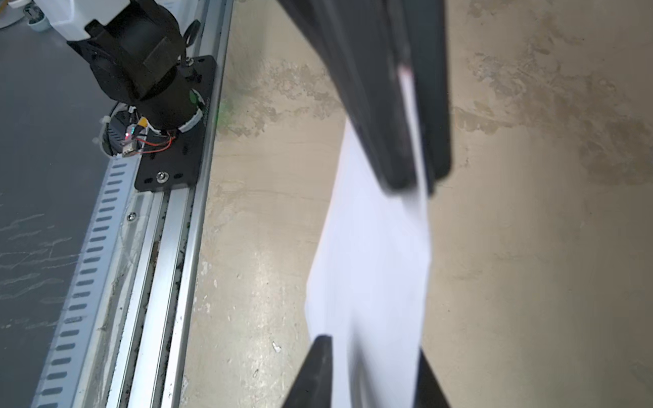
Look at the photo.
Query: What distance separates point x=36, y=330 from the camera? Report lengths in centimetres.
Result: approx. 37.6 cm
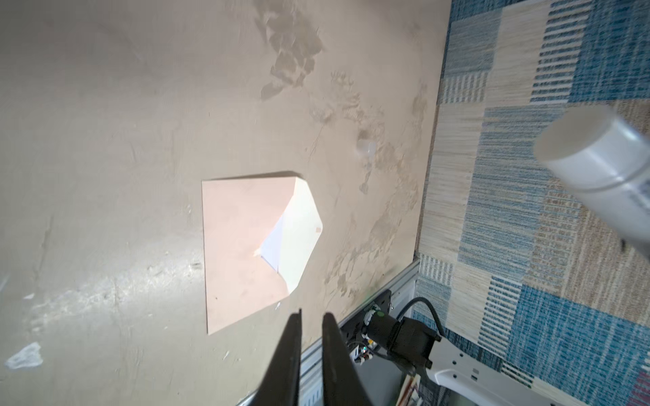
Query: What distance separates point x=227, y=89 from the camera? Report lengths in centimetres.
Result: approx. 22.2 cm
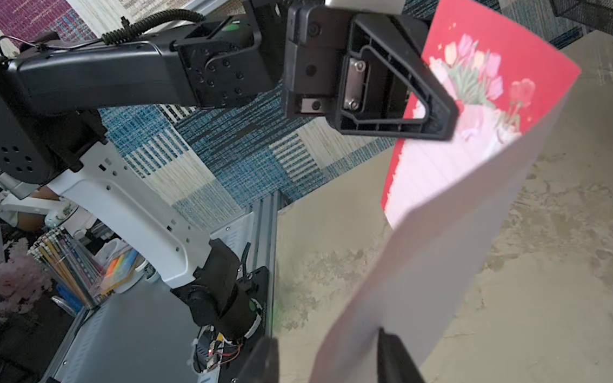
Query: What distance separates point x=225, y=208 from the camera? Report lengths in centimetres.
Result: approx. 87.9 cm
